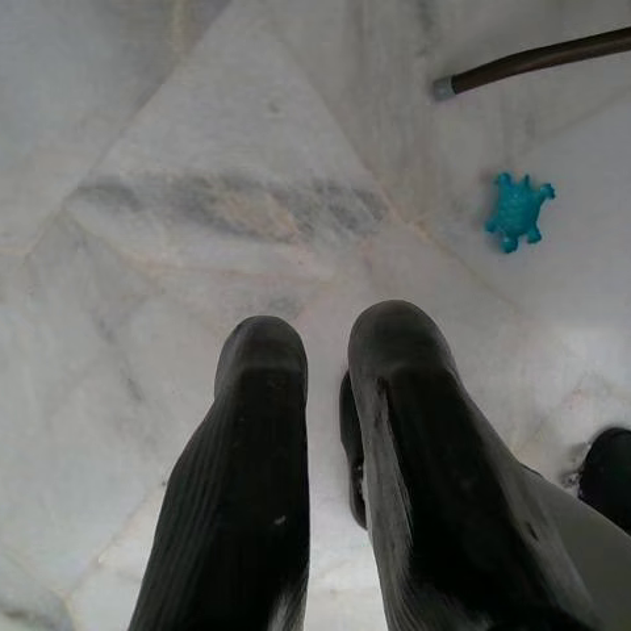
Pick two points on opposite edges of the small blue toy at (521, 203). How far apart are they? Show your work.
Physical span ≈ 8.9 cm
Edges: (510, 251), (528, 177)
Span in the image = √((528 - 510)² + (251 - 177)²) = 76 px
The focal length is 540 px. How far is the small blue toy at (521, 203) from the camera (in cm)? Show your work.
Depth = focal length · physical span / span in the image = 540 · 8.9 / 76 = 63.2 cm
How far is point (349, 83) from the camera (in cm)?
65.0
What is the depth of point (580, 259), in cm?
63.3
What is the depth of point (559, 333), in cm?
63.4
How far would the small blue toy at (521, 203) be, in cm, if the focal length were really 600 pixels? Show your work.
Depth = focal length · physical span / span in the image = 600 · 8.9 / 76 = 70.3 cm
